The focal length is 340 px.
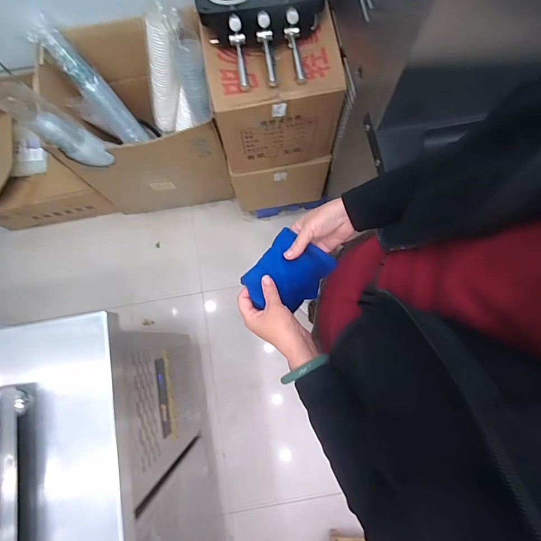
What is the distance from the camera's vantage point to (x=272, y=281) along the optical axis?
0.482m

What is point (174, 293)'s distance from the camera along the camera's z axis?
4.300 ft

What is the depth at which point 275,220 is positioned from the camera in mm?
1359

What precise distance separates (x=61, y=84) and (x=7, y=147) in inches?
12.90

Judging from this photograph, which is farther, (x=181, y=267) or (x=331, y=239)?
(x=181, y=267)

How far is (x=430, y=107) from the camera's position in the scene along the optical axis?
62.2 centimetres

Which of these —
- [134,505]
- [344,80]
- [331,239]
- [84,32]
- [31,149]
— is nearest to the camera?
[331,239]

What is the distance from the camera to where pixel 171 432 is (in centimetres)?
82.3

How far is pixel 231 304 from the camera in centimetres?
131.3

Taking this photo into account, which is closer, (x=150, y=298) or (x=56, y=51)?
(x=56, y=51)

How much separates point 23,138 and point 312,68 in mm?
1080

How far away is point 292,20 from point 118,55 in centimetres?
61.5

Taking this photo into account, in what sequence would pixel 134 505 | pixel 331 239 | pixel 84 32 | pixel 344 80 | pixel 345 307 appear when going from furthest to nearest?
pixel 84 32
pixel 344 80
pixel 134 505
pixel 331 239
pixel 345 307

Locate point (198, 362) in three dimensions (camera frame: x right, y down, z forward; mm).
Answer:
(-259, 332, 1241)

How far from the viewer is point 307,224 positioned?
0.489 metres

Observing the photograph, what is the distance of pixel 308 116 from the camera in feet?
2.673

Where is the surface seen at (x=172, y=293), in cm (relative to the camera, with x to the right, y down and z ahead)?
(-37.4, 8.6, 131.2)

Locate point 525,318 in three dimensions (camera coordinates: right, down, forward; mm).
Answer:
(141, 27, 191)

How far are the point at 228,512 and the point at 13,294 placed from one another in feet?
3.618

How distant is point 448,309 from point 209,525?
1.192 meters

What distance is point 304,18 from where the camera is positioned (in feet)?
2.501

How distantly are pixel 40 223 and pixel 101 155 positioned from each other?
49.8 centimetres

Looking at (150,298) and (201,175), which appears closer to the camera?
(201,175)
